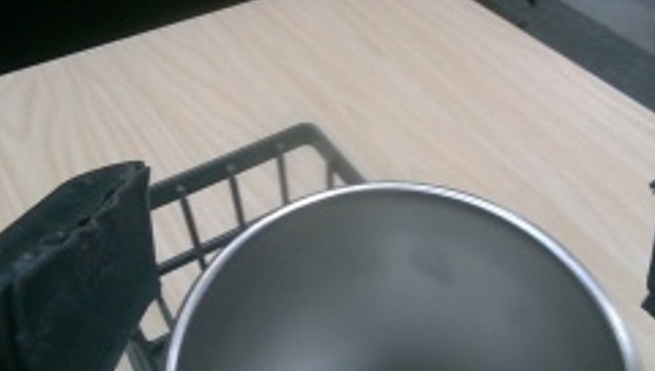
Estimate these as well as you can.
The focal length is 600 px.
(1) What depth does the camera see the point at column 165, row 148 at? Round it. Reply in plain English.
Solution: Seen from the camera, the point at column 165, row 148 lies at a depth of 0.38 m.
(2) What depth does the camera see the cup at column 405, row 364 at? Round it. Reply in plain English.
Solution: Seen from the camera, the cup at column 405, row 364 lies at a depth of 0.17 m.
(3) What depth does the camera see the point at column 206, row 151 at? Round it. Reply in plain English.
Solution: Seen from the camera, the point at column 206, row 151 lies at a depth of 0.37 m.
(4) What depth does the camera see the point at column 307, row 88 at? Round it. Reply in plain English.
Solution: Seen from the camera, the point at column 307, row 88 lies at a depth of 0.42 m.
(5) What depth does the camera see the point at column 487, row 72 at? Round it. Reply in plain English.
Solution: Seen from the camera, the point at column 487, row 72 lies at a depth of 0.43 m.
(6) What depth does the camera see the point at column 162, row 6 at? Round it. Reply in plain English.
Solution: Seen from the camera, the point at column 162, row 6 lies at a depth of 0.94 m.
